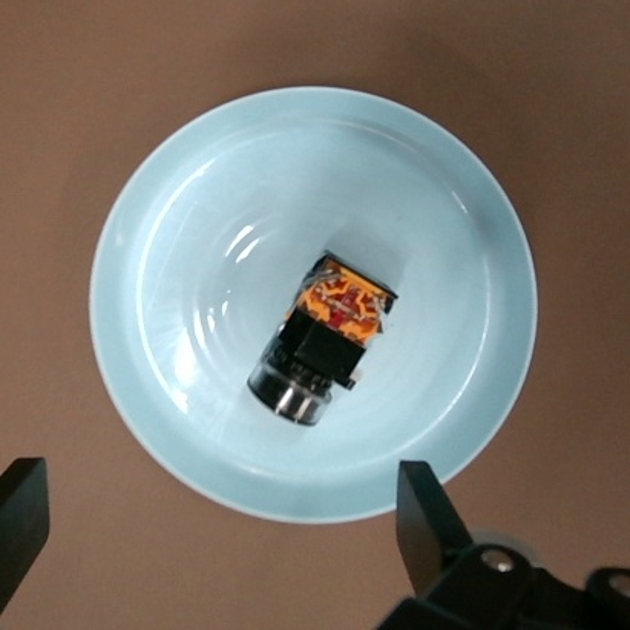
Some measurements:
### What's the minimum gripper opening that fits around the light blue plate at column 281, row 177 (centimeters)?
18.6cm.

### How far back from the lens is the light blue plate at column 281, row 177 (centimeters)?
25.2cm.

